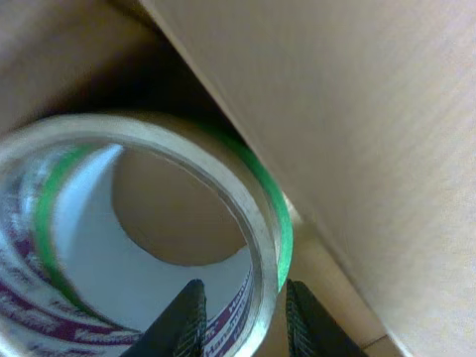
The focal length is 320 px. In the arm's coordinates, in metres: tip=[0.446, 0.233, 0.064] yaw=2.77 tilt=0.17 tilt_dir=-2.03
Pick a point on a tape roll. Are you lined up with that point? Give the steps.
Tape roll: at (24, 320)
Spot straight below the gripper: (245, 212)
Error right in the image: about -0.076 m
Error up in the image: about -0.018 m
Image right, in the arm's axes = (cos(yaw), sin(yaw)) = (cos(2.77), sin(2.77)) = (-0.932, 0.363)
Image up, in the arm's axes = (-sin(yaw), cos(yaw)) = (-0.363, -0.932)
Move = error right * image right + error up * image up = -0.076 * (-0.932, 0.363) + (-0.018) * (-0.363, -0.932) = (0.077, -0.011) m
Target = tip + move = (0.446, 0.233) + (0.077, -0.011) = (0.523, 0.222) m
Distance to move = sqrt(0.077^2 + (-0.011)^2) = 0.078 m
Lined up (within 0.02 m)? 0.078 >= 0.02, so no
